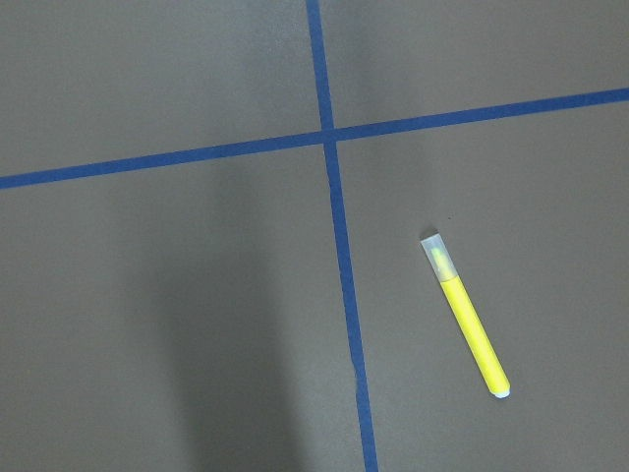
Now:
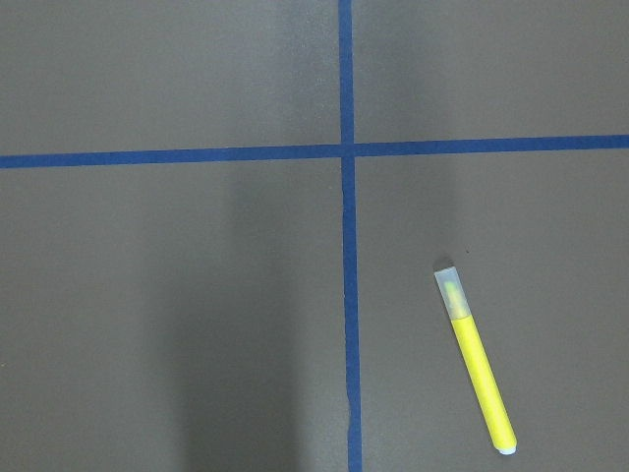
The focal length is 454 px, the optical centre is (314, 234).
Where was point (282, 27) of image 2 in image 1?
[254, 24]
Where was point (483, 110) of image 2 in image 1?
[450, 85]
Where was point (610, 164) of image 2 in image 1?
[572, 123]
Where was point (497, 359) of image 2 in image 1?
[486, 313]
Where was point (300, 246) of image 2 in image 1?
[294, 230]
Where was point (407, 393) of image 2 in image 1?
[407, 354]
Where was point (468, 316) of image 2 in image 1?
[455, 277]
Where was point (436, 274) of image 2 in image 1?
[423, 242]
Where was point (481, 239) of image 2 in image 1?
[460, 205]
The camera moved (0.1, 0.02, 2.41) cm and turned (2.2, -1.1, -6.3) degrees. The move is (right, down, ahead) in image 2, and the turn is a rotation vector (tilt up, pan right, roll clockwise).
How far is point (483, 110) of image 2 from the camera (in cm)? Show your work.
In image 1: (450, 85)
Lens distortion: small
Corrected for the turn = (450, 85) rotated by (-2.2, 1.1, 6.3) degrees = (473, 119)
Disparity in x = 473 - 483 = -10 px
Pixels from centre = 473 - 314 = 159 px
Depth = (focal length * move right - pixels from centre * move ahead) / disparity = (454 * 0.1 - 159 * 2.41) / (-10) = (45.4 - 383.19) / (-10) = -337.79 / (-10) = 33.8 cm
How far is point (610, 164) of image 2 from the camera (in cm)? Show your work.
In image 1: (572, 123)
Lens distortion: small
Corrected for the turn = (572, 123) rotated by (-2.2, 1.1, 6.3) degrees = (591, 170)
Disparity in x = 591 - 610 = -19 px
Pixels from centre = 591 - 314 = 277 px
Depth = (focal length * move right - pixels from centre * move ahead) / disparity = (454 * 0.1 - 277 * 2.41) / (-19) = (45.4 - 667.57) / (-19) = -622.17 / (-19) = 32.7 cm
